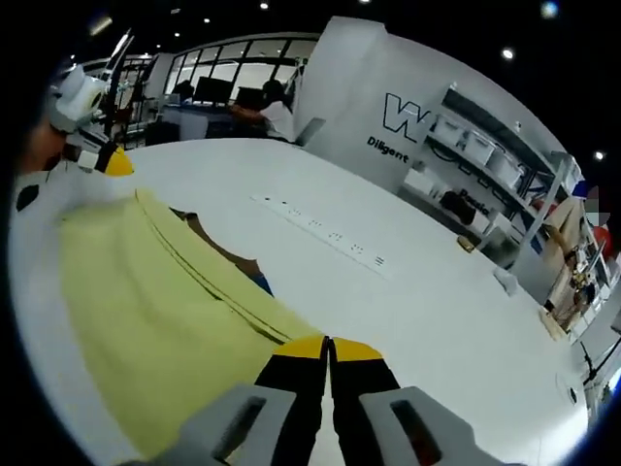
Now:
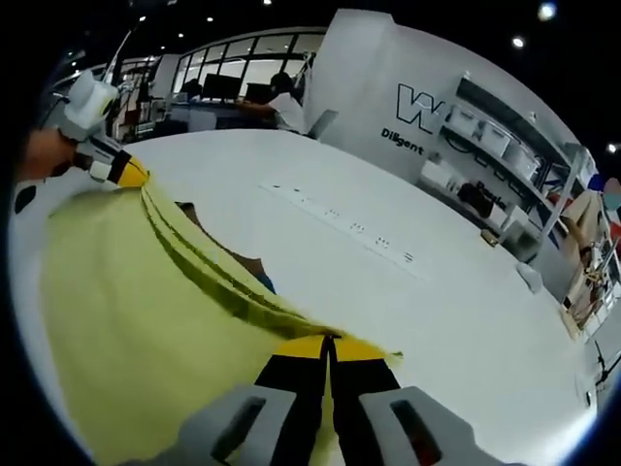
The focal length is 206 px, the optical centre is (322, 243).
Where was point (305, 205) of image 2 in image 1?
[291, 216]
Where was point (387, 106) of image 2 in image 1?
[374, 114]
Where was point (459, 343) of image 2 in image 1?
[423, 334]
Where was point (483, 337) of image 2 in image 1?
[448, 331]
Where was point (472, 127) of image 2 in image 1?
[456, 137]
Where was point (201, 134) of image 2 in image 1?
[196, 142]
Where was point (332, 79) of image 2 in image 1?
[321, 86]
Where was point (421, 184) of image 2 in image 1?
[404, 193]
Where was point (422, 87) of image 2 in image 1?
[409, 97]
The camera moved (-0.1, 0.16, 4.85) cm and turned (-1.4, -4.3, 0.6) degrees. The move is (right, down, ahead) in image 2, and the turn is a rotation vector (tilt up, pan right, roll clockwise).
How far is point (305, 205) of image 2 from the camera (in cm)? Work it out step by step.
In image 1: (291, 216)
Lens distortion: small
Without the rotation = (291, 216) rotated by (1.4, 4.3, -0.6) degrees = (306, 211)
Disparity in y = 211 - 205 = 6 px, too small to triangulate
Estimated depth: about 29.6 cm
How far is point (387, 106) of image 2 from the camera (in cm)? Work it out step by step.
In image 1: (374, 114)
Lens distortion: too large to triangulate
Estimated depth: about 190.2 cm
